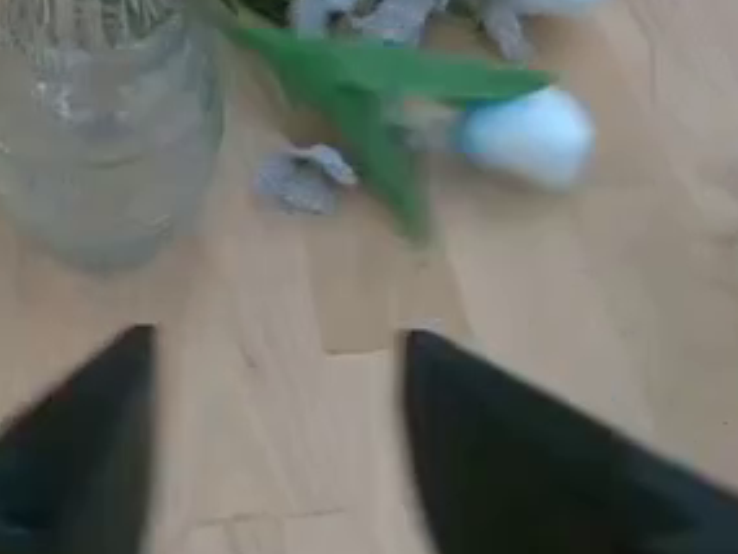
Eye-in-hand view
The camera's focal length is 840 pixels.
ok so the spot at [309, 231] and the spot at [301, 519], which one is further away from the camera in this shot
The spot at [309, 231]
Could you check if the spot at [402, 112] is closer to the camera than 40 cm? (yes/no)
Yes
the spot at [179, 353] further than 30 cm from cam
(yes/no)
No
